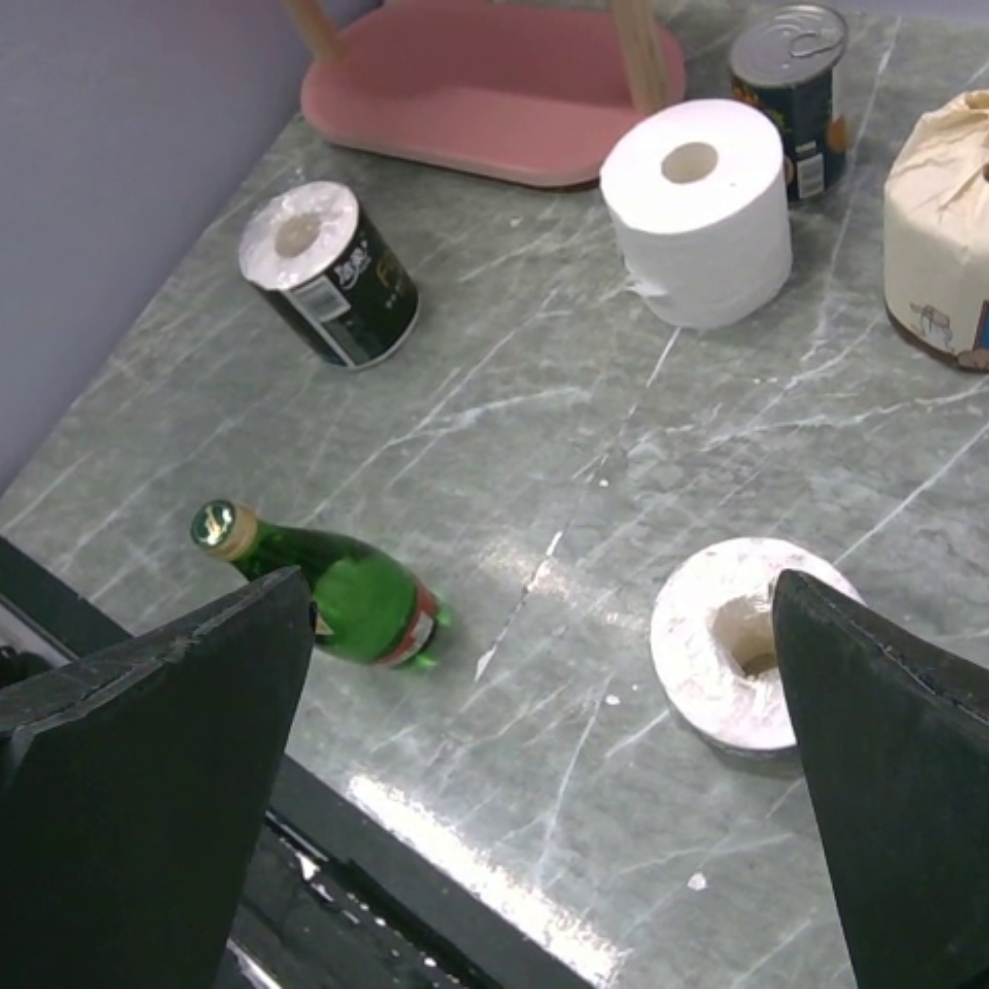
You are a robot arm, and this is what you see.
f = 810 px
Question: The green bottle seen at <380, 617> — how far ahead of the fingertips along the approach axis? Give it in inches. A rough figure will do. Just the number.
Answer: 6

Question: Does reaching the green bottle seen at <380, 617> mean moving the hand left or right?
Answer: left

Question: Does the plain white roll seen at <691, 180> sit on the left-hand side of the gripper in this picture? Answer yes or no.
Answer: No.

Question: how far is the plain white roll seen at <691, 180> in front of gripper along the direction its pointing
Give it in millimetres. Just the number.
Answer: 391

